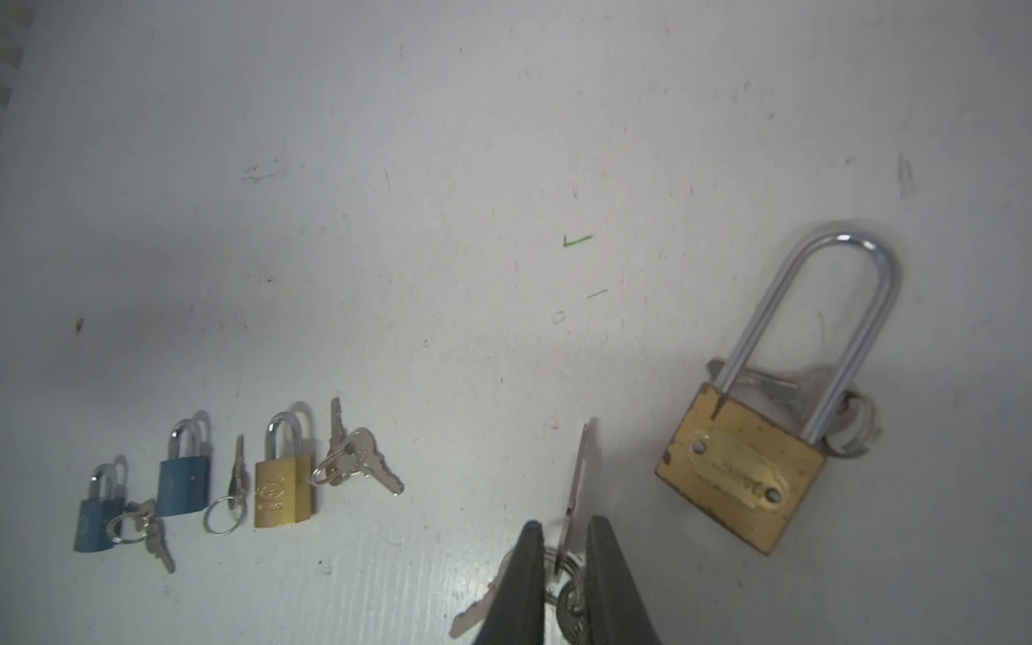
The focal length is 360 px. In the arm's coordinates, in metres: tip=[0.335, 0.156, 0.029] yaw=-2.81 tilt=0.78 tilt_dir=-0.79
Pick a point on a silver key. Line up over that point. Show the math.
Silver key: at (575, 480)
Going straight down, the gripper lands at: (572, 534)
Gap right in the picture ≈ 0.002 m
Gap up in the picture ≈ 0.014 m
Picture right, in the arm's axes = (cos(yaw), sin(yaw)) = (cos(-2.81), sin(-2.81)) = (-0.946, -0.326)
Picture up, in the arm's axes = (-sin(yaw), cos(yaw)) = (0.326, -0.946)
Move = gap right × picture right + gap up × picture up = 0.002 × (-0.946, -0.326) + 0.014 × (0.326, -0.946) = (0.003, -0.014) m
Target = tip + move = (0.335, 0.156) + (0.003, -0.014) = (0.338, 0.142) m
Length of the move = √(0.003² + (-0.014)²) = 0.014 m
Already lined up (within 0.02 m)? 0.014 < 0.02, so yes
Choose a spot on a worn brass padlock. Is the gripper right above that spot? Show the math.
Worn brass padlock: at (742, 480)
Going straight down, the gripper lands at: (572, 534)
Gap right in the picture ≈ 0.046 m
Gap up in the picture ≈ 0.018 m
Picture right, in the arm's axes = (cos(yaw), sin(yaw)) = (cos(-2.81), sin(-2.81)) = (-0.946, -0.326)
Picture up, in the arm's axes = (-sin(yaw), cos(yaw)) = (0.326, -0.946)
Move = gap right × picture right + gap up × picture up = 0.046 × (-0.946, -0.326) + 0.018 × (0.326, -0.946) = (-0.038, -0.032) m
Target = tip + move = (0.335, 0.156) + (-0.038, -0.032) = (0.297, 0.124) m
Length of the move = √((-0.038)² + (-0.032)²) = 0.050 m
Lined up (within 0.02 m)? 0.050 ≥ 0.02, so no
